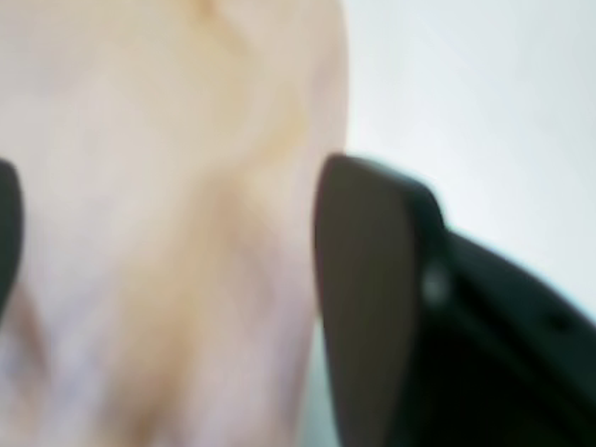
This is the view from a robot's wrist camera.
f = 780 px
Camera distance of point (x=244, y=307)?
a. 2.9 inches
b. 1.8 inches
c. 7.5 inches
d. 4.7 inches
c
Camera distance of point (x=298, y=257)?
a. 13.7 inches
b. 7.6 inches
b
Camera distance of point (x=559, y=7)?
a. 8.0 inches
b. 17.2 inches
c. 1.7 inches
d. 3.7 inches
a
